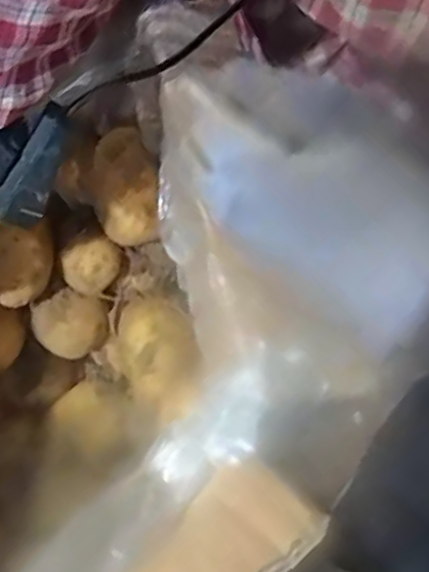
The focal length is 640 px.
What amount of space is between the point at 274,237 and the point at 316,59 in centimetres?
25.4

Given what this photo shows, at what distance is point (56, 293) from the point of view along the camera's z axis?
54.9 cm

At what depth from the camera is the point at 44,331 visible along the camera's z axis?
546 millimetres

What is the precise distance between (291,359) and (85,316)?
291mm

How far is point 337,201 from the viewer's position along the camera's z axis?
0.799 ft

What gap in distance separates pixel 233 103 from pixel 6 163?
0.137 m

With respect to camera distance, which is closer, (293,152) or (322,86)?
(293,152)

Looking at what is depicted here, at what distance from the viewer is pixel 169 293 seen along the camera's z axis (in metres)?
0.561

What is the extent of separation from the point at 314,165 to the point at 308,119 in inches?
1.06

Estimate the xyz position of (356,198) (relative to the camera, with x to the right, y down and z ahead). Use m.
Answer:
(0.052, -0.033, 0.242)

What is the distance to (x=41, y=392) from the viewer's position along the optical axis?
58.0cm

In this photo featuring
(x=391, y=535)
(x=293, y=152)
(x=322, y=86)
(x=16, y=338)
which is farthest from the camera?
(x=16, y=338)

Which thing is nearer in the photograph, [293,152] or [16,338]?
[293,152]

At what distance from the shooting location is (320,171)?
9.55 inches

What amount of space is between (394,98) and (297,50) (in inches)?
3.06

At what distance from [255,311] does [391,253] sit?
8.2 centimetres

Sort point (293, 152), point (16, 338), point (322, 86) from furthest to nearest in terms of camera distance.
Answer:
point (16, 338) → point (322, 86) → point (293, 152)

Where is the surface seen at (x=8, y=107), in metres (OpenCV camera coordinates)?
(-0.102, -0.088, 0.302)

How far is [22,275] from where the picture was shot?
49.6 cm

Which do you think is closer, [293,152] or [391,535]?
[293,152]

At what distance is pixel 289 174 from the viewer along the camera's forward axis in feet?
0.803

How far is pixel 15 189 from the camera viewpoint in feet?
1.109

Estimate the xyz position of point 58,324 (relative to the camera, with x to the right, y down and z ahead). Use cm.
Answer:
(-13.4, 3.3, 54.6)
